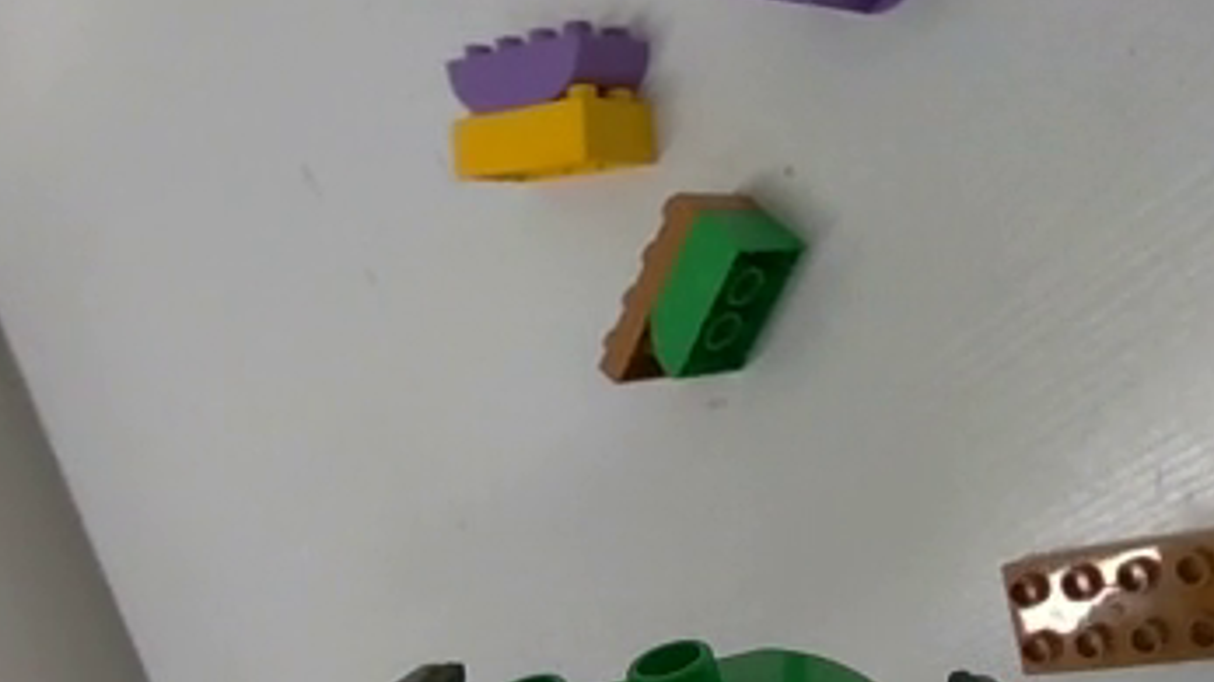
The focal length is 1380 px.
Prompt: To bring the green-and-brown brick @ (718, 288) over to the purple-on-yellow brick @ (547, 99), does the robot need to move it down or up in the image?
Response: up

Prompt: In the camera image, is the flat brown brick @ (1131, 599) up or down from the green-and-brown brick @ (718, 288)?
Response: down

Prompt: Centring the flat brown brick @ (1131, 599) horizontally in the frame: does it need to travel right or left?
Response: left

Prompt: Seen in the photo, is the purple-on-yellow brick @ (547, 99) positioned left or right of the flat brown brick @ (1131, 599)?
Response: left

Prompt: I need the green-and-brown brick @ (718, 288) at the flat brown brick @ (1131, 599). Do I move it left or right in the picture?
Response: right

Prompt: Does the green-and-brown brick @ (718, 288) stay within the width that fits between gripper fingers opened to 3 centimeters? (Y/N)
Response: N

